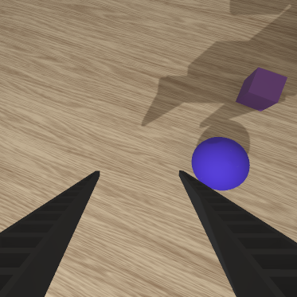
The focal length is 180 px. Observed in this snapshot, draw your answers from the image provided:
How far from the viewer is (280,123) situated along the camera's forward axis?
235 mm

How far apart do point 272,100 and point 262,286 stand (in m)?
0.205

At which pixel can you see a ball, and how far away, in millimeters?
[220, 163], 177 millimeters

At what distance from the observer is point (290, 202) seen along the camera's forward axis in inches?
8.97

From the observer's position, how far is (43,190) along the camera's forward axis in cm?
23.4

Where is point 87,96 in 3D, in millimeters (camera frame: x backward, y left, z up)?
(-244, 85, 74)

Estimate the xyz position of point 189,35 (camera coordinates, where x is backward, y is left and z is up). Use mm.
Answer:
(-248, -57, 160)

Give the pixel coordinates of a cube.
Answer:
(261,89)

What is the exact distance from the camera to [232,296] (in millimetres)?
221

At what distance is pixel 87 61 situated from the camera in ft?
0.815

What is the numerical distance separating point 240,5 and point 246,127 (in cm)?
17.5

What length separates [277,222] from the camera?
8.91 inches

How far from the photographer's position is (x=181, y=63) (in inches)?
9.64

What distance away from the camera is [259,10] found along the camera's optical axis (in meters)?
0.249
